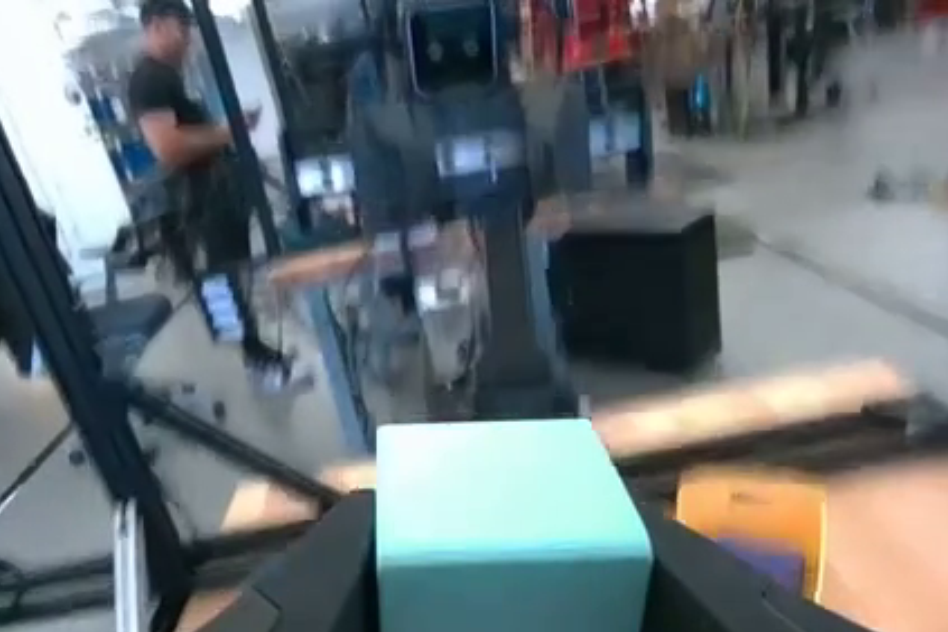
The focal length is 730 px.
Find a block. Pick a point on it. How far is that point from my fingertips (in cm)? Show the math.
Where the fingertips would meet: at (498, 521), depth ≈ 10.9 cm
Block: at (512, 536), depth ≈ 8.2 cm
Ahead = object depth − fingertip depth = 8.2 − 10.9 = -2.7 cm
Right of the fingertips ≈ -0.1 cm
Down from the fingertips ≈ -0.3 cm
Straight-line distance = √(ahead² + right² + down²) = √((-2.7)² + (-0.1)² + (-0.3)²) = 2.7 cm
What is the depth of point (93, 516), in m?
2.549
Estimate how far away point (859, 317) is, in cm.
272.7
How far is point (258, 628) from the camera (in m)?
0.065
